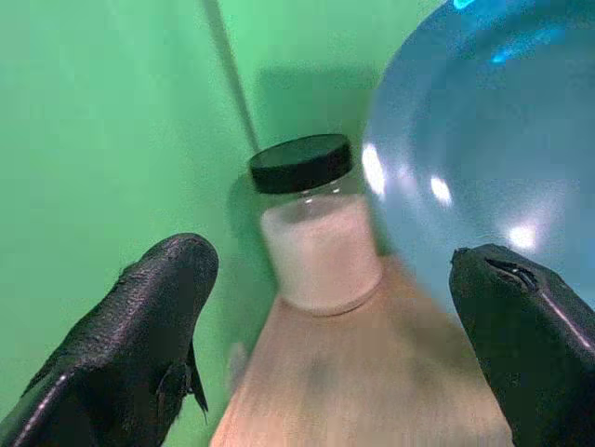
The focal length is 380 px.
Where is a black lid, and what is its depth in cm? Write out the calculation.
Pixel: (301, 168)
Endpoints: (252, 176), (351, 152)
Size in the image = √((351 - 252)² + (176 - 152)²) = 102 px
Actual size ≈ 9.4 cm
Distance = focal length × actual size / size in the image = 380 × 9.4 / 102 = 35.0 cm
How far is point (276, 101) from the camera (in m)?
0.414
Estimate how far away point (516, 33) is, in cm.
21.0
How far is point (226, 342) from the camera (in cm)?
32.6
